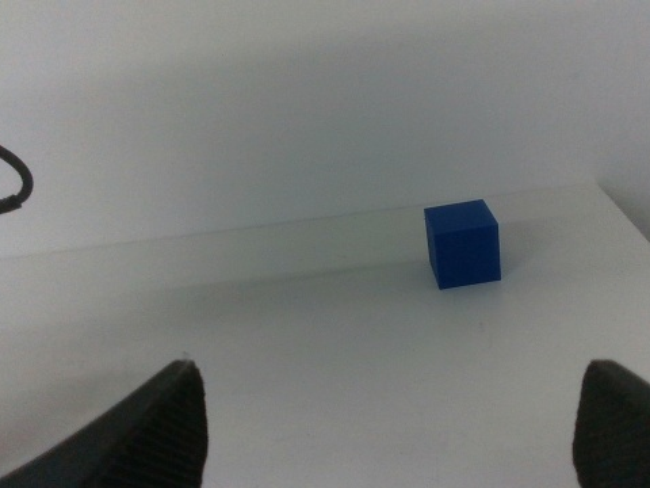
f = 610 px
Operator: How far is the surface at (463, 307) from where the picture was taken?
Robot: about 0.469 metres
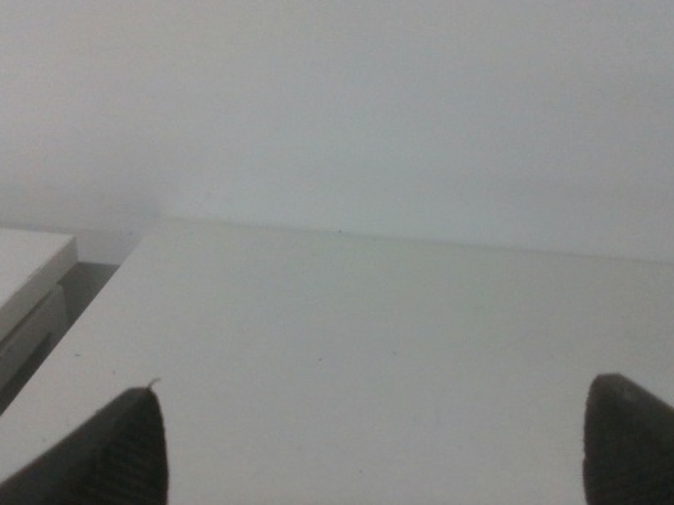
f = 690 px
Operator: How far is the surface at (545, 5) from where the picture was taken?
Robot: about 0.565 metres
